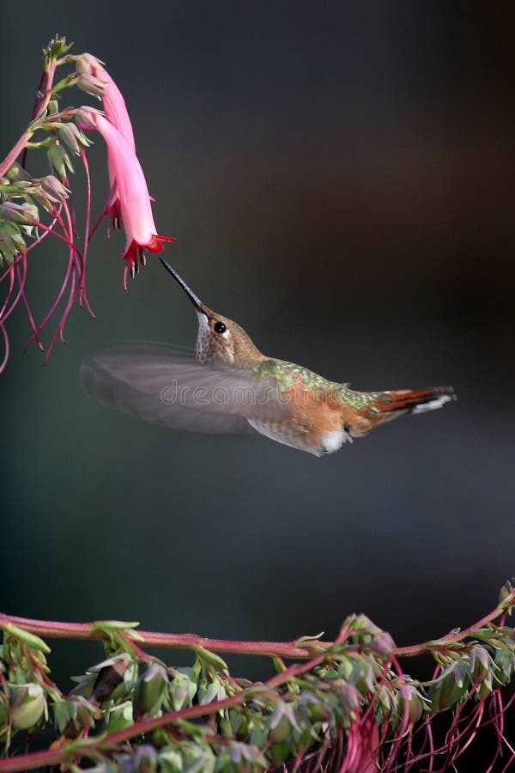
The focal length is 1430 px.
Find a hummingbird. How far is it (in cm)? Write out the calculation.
Location: (243, 390)
Endpoints: (83, 364), (454, 398)
Size in the image = sqrt((454 - 83)^2 + (398 - 364)^2) = 373 px
Physical size ≈ 10.4 cm
Depth = focal length * physical size / size in the image = 1430 * 10.4 / 373 = 39.9 cm
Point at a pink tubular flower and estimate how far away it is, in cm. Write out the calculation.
Location: (129, 193)
Endpoints: (96, 111), (144, 264)
Size in the image = sqrt((144 - 96)^2 + (264 - 111)^2) = 160 px
Physical size ≈ 3.8 cm
Depth = focal length * physical size / size in the image = 1430 * 3.8 / 160 = 34.0 cm
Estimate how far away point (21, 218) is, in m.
0.288
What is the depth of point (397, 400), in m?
0.416
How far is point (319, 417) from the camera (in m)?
0.424
